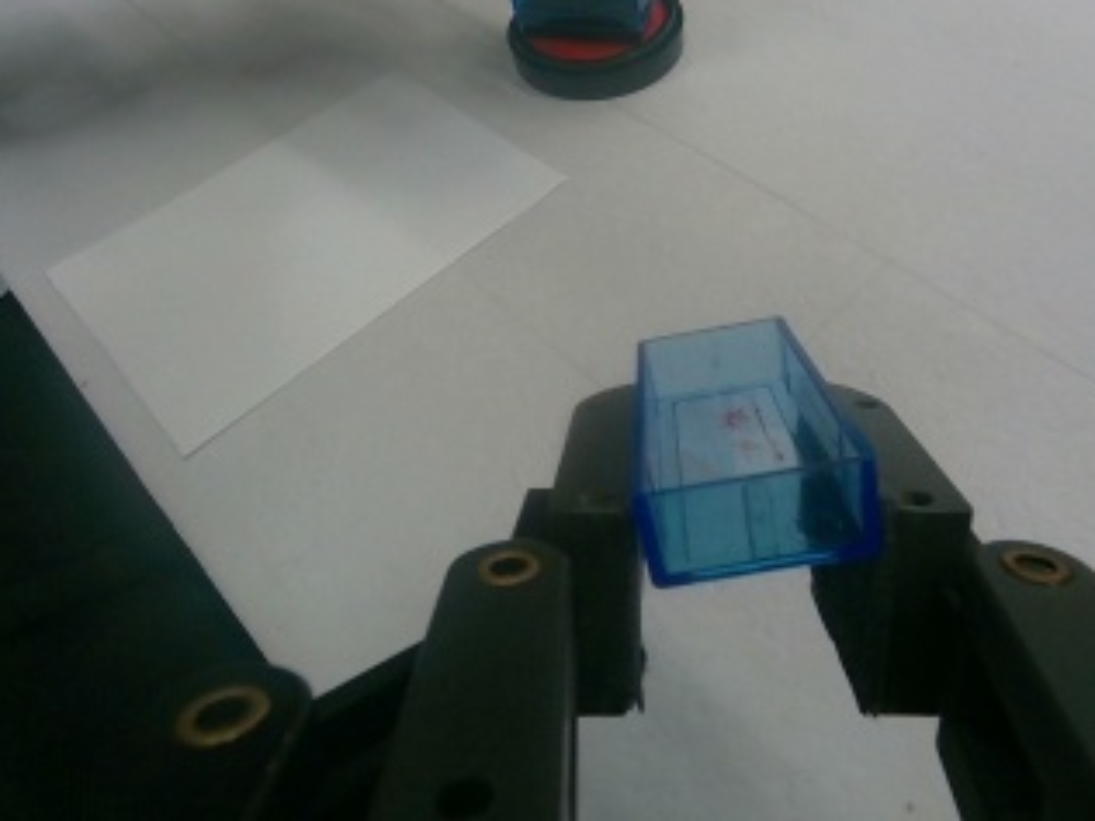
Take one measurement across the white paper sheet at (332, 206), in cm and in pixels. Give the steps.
Actual span ≈ 14.4 cm
Endpoints: (120, 361), (459, 115)
Span in pixels = √((459 - 120)² + (361 - 115)²) = 419 px
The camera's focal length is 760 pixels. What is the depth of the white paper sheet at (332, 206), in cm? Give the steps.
Depth = focal length · actual span / span in pixels = 760 · 14.4 / 419 = 26.1 cm
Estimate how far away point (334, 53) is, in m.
0.315
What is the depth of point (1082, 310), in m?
0.219
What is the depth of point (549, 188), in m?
0.262
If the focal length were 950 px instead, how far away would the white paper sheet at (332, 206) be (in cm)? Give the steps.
Depth = focal length · actual span / span in pixels = 950 · 14.4 / 419 = 32.6 cm
